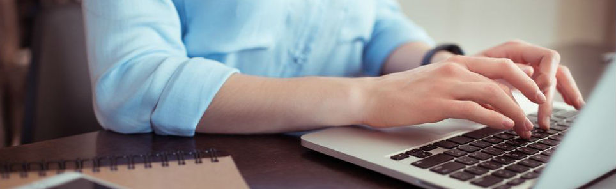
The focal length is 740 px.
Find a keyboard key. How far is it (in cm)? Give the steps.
Pixel: (432, 161)
Endpoints: (411, 164), (453, 157)
Size in the image = sqrt((453 - 411)^2 + (164 - 157)^2) = 43 px
Physical size: about 3.4 cm
Depth = focal length * physical size / size in the image = 740 * 3.4 / 43 = 58.5 cm
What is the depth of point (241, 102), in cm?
70.7
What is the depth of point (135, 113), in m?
0.72
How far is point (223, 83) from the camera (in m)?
0.71
